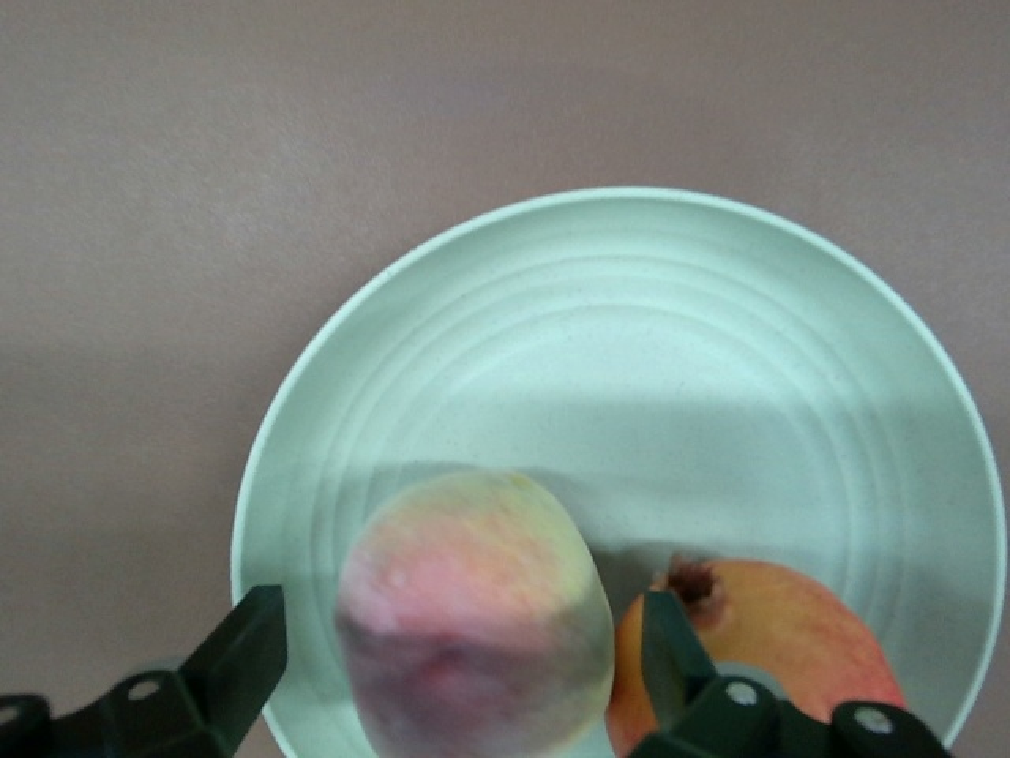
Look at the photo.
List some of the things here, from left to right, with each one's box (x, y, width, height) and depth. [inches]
1. light green plate: [232, 188, 773, 570], 7.7 in
2. orange-red pomegranate: [606, 557, 300, 201], 6.0 in

